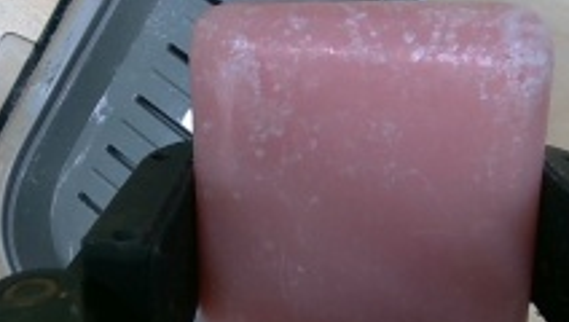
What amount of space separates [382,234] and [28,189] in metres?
0.111

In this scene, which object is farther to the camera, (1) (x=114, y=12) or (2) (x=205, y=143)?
(1) (x=114, y=12)

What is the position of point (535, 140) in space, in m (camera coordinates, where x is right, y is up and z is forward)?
(0.035, 0.003, 0.080)

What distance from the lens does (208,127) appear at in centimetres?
8.3

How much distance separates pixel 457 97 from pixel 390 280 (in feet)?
0.090

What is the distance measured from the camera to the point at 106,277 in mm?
72

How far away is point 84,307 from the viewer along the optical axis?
0.068 m

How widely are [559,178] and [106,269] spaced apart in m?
0.064

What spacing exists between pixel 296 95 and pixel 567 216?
0.042m

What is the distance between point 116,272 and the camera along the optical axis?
0.072 meters

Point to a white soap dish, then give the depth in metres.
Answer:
(28, 189), 0.157 metres

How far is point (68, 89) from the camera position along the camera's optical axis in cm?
14.9

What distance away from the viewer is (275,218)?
8.3 centimetres

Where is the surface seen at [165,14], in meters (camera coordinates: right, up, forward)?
(-0.031, 0.038, 0.151)

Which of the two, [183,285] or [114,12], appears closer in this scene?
[183,285]

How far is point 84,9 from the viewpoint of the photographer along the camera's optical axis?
0.144 m

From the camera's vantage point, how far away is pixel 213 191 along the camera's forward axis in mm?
85

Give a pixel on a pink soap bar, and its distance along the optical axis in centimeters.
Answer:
(371, 229), 8.2 centimeters
